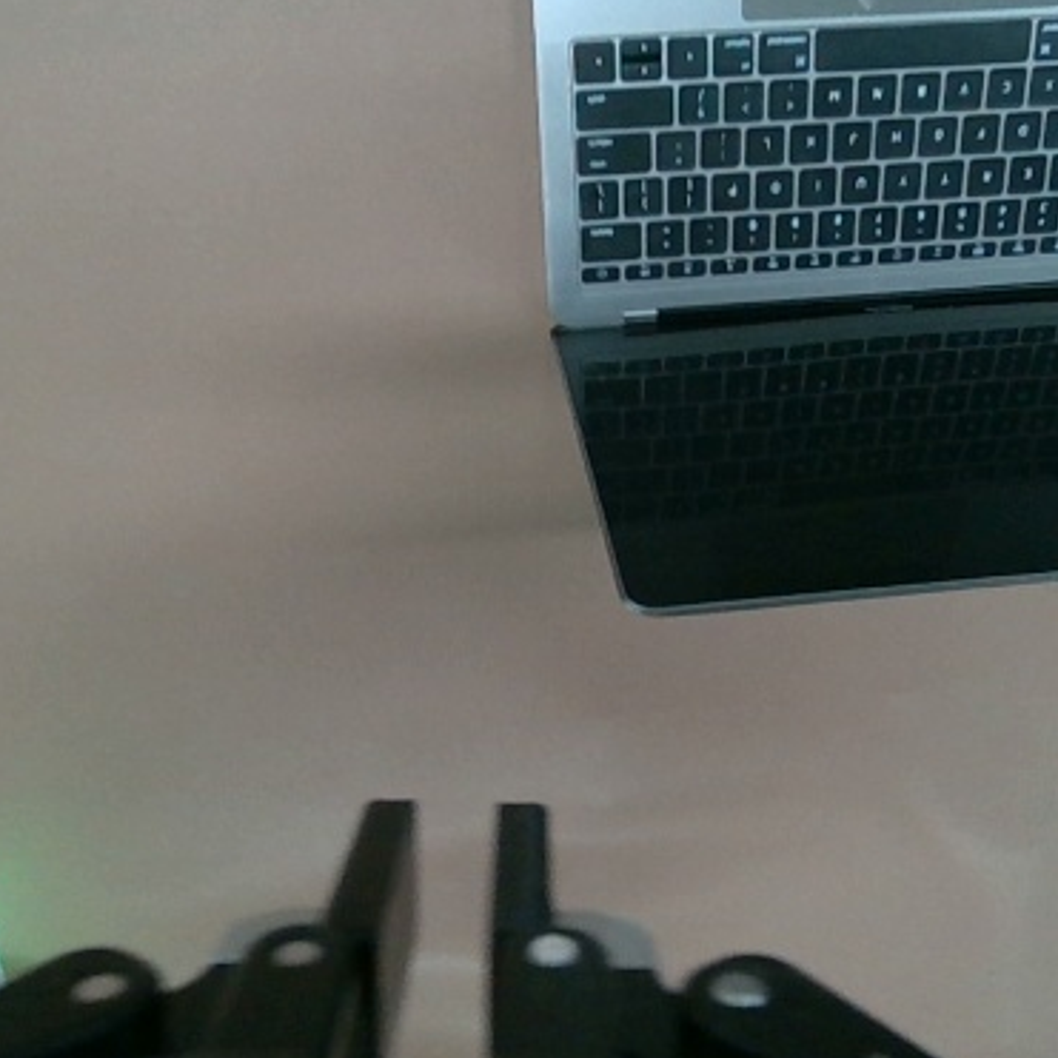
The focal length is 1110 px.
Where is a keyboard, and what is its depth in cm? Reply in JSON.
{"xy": [836, 146], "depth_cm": 46.7}
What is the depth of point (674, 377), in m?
0.442
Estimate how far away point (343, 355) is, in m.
0.487
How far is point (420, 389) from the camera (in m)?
0.496
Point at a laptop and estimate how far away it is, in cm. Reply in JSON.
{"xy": [894, 32], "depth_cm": 45.1}
